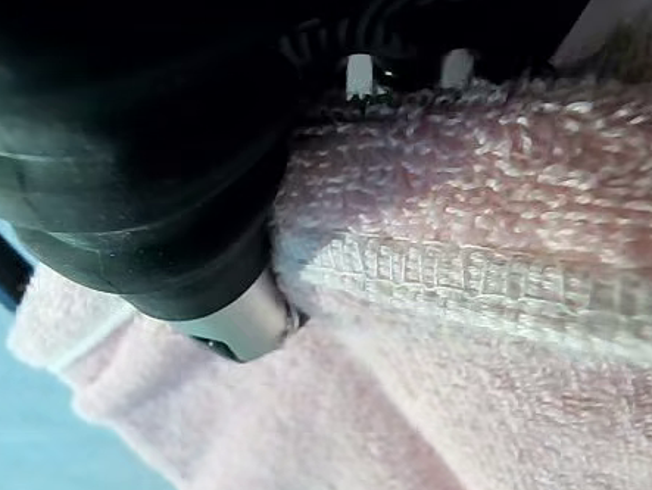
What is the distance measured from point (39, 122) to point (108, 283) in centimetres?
2.6

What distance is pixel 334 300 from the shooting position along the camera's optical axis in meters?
0.072

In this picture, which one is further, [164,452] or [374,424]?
[164,452]

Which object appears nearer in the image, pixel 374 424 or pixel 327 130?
pixel 327 130

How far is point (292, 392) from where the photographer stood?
0.376 ft

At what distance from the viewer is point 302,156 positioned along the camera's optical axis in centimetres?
6.6

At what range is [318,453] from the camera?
0.416ft

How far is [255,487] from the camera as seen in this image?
146 mm

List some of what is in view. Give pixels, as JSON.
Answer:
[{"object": "towel", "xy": [517, 295]}]

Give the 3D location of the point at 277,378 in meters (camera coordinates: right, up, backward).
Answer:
(-0.012, -0.033, -0.113)

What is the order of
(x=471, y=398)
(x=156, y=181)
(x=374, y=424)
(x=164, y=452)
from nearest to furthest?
(x=156, y=181), (x=471, y=398), (x=374, y=424), (x=164, y=452)

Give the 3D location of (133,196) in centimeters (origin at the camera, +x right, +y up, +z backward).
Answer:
(-2.4, 0.6, -5.8)

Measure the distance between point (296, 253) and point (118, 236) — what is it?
1.00 inches

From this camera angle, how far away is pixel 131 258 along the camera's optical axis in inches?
2.48

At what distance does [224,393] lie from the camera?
4.94 inches

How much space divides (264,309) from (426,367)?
3.0 cm

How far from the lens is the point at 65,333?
11.9 cm

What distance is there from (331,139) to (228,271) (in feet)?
0.081
